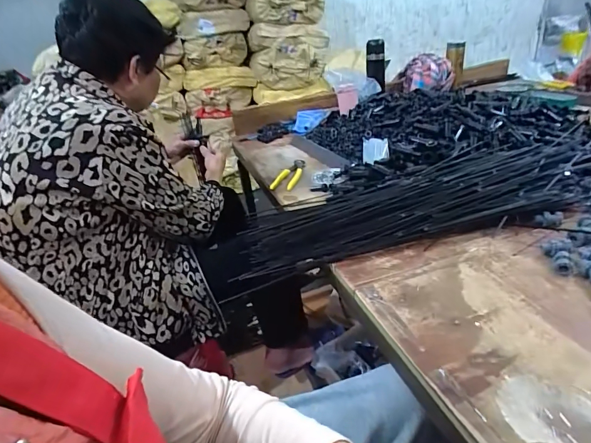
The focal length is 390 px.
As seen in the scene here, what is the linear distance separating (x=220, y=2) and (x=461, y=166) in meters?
1.910

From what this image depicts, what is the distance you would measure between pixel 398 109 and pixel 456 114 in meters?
0.211

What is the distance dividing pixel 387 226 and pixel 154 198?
17.55 inches

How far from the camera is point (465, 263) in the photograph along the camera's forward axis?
56.6 cm

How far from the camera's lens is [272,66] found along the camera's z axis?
2.153 meters

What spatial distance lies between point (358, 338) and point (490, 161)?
62.8 centimetres

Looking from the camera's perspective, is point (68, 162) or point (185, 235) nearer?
point (68, 162)

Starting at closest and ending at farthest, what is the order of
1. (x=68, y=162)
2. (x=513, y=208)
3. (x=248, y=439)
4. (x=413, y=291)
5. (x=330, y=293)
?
1. (x=248, y=439)
2. (x=413, y=291)
3. (x=513, y=208)
4. (x=68, y=162)
5. (x=330, y=293)

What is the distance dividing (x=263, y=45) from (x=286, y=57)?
5.50 inches

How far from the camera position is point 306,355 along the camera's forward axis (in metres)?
1.109

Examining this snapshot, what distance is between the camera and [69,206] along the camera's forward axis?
0.700 metres

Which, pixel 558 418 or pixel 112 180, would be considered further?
pixel 112 180

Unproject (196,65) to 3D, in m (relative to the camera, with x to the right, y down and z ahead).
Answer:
(-0.549, -0.870, 2.157)

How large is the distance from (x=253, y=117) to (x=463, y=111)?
2.162 ft

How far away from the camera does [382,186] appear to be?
30.25 inches

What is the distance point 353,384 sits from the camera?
48.5 centimetres

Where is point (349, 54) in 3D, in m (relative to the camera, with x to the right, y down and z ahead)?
(0.334, -1.046, 2.419)

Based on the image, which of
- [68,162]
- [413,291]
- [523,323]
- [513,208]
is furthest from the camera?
[68,162]

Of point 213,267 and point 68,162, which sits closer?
point 68,162

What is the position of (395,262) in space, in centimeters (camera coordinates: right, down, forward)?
(15.3, 6.3, 59.1)

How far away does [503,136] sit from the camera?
0.822m

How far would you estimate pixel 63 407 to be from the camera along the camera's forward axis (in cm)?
18.8

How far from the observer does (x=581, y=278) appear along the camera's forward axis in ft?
1.672
